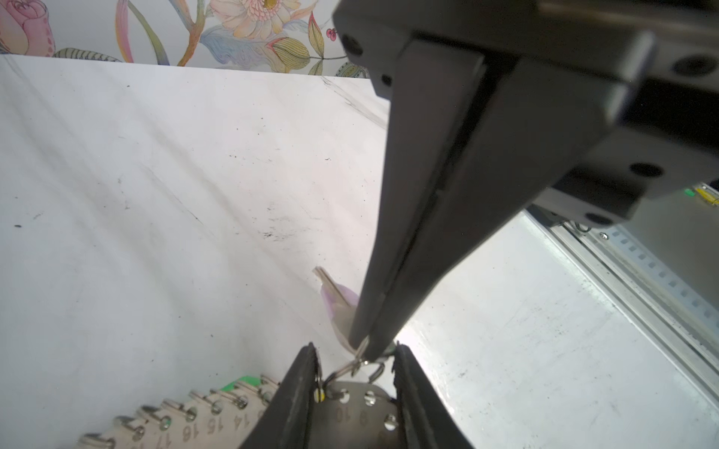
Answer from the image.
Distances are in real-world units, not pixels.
- Point column 161, row 308 and point column 629, row 415: distance? No need to be exact.
- approximately 0.31 meters
- Estimate the true distance between point column 120, row 104 and point column 369, row 344. No need to be exact.
- approximately 0.32 meters
- Distance of point column 319, row 424 from camera < 0.06 meters?
- no
